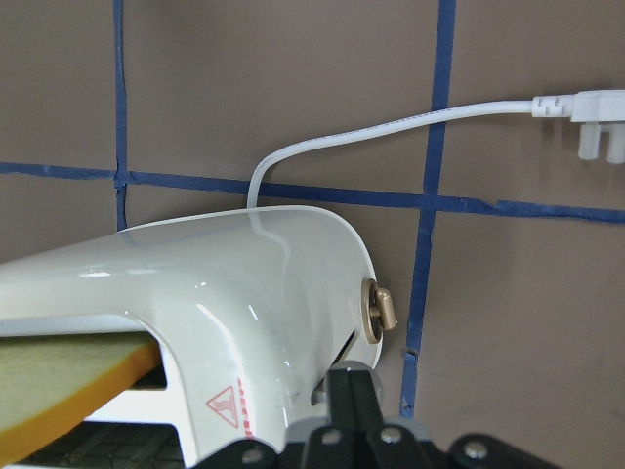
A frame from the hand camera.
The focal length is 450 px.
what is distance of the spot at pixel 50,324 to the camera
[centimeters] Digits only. 19.9
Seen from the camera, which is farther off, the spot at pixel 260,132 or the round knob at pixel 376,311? spot at pixel 260,132
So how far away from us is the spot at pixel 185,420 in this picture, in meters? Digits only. 0.187
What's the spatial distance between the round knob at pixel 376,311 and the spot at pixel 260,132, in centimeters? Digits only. 15.1
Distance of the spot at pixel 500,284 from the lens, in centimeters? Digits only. 29.3
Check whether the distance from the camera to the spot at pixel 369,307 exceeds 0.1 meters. Yep.
